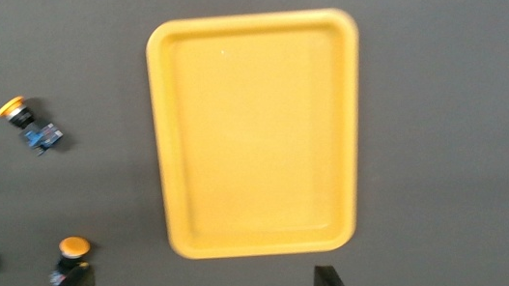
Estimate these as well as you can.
Does the yellow tray measure less than 20 cm from side to side? True or false?
Answer: False.
What's the distance to the yellow tray from the camera position? Roughly is fine. Tell me briefly.
Answer: Maybe 53 cm.
Tell me the distance between the yellow tray seen at (252, 136) and the yellow button seen at (74, 247). Roughly is fine. Tell me briefly.
Answer: I'd say 32 cm.
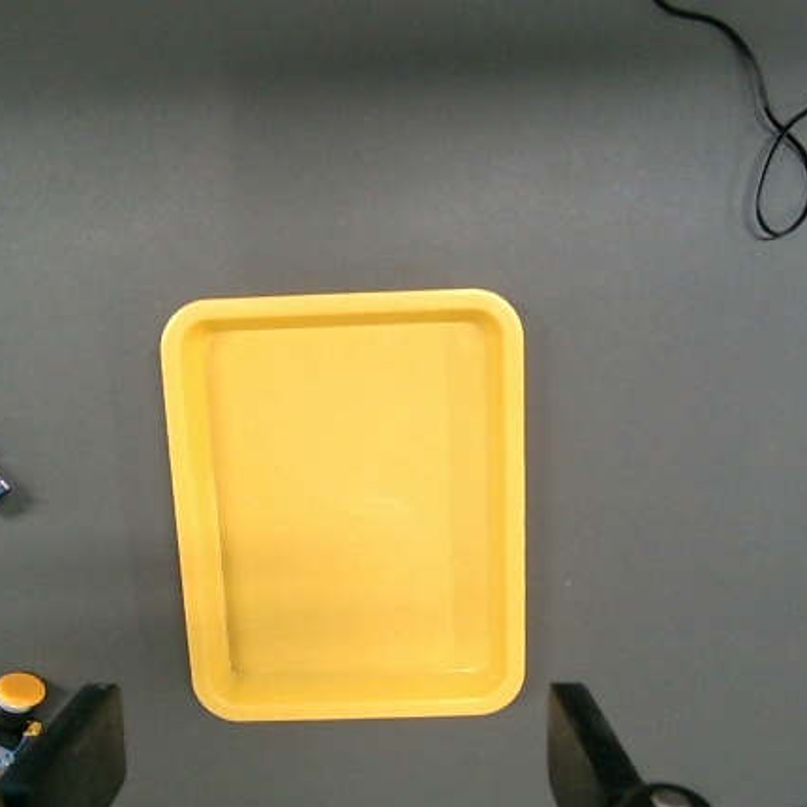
What's the distance to the yellow tray from the camera position? Roughly is fine. Tell me briefly.
Answer: Maybe 58 cm.
